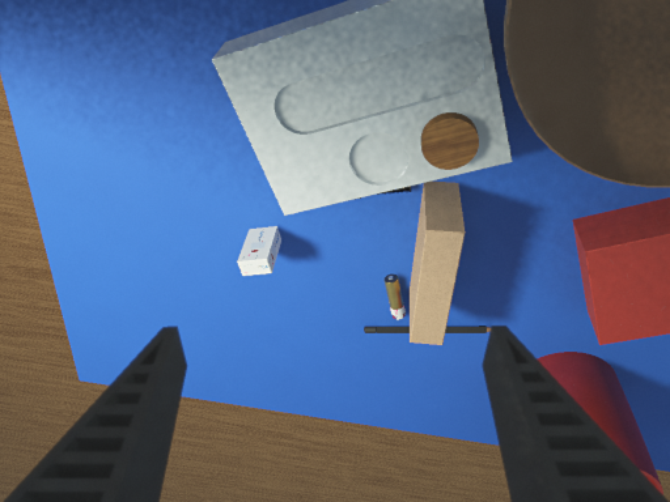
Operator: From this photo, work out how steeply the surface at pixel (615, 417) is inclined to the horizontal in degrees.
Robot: 88 degrees.
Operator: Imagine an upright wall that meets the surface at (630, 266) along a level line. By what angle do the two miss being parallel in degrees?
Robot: 90 degrees.
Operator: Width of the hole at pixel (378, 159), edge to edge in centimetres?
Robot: 5 cm.
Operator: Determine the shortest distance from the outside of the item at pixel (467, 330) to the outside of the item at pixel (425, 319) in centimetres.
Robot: 5 cm.
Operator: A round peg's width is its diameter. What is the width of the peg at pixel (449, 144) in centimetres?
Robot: 4 cm.
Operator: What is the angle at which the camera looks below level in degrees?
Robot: 52 degrees.
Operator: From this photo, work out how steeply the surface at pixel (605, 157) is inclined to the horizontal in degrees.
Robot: 71 degrees.
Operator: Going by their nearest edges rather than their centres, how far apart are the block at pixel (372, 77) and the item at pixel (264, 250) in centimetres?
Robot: 4 cm.
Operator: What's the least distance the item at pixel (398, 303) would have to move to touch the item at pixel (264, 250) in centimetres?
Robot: 11 cm.
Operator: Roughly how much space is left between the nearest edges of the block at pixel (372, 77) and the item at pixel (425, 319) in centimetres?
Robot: 2 cm.
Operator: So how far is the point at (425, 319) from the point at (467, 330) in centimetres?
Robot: 12 cm.
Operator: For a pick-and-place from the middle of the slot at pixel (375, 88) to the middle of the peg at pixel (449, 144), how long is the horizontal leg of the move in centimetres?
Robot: 7 cm.
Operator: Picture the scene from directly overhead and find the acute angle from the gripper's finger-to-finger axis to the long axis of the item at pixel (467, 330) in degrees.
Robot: 6 degrees.
